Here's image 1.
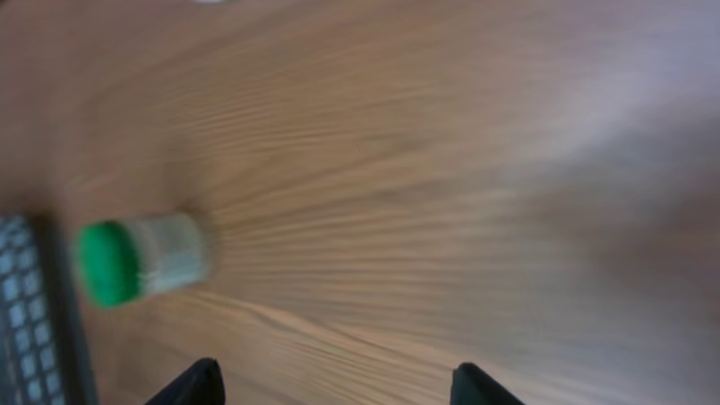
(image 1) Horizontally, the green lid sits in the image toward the left.
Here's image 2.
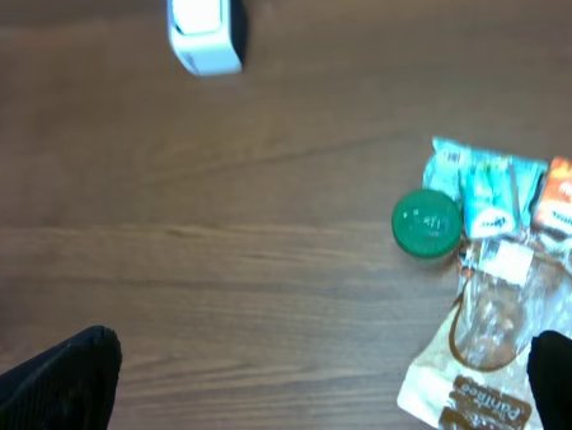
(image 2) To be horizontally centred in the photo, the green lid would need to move left.
